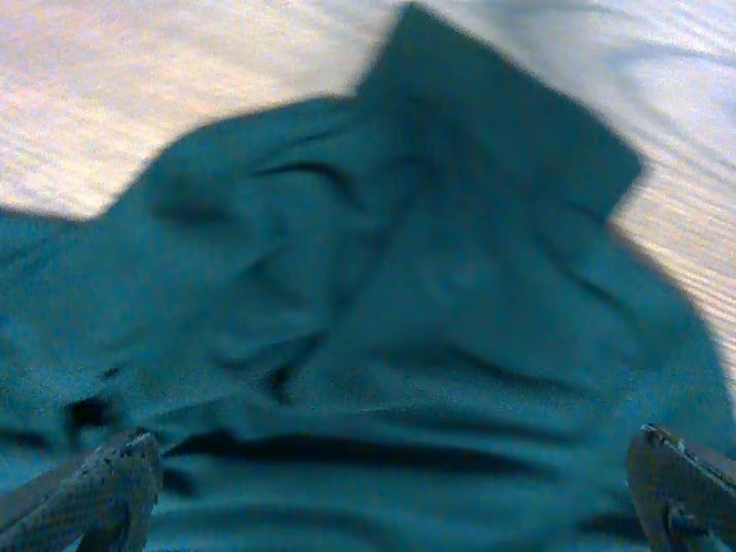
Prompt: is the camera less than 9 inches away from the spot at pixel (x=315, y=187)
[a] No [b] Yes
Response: a

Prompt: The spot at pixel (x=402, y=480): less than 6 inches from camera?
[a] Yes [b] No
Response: b

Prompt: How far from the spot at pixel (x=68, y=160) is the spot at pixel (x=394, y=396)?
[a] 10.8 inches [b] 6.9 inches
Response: a

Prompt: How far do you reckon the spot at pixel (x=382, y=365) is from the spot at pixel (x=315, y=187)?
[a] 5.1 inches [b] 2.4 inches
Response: a

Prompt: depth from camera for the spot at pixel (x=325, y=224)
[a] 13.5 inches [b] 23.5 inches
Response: a

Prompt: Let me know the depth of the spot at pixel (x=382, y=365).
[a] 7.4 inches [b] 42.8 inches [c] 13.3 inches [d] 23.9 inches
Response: c

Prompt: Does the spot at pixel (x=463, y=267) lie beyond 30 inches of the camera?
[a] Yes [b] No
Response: b

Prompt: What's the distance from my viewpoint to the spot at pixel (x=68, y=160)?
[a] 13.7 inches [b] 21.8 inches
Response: a

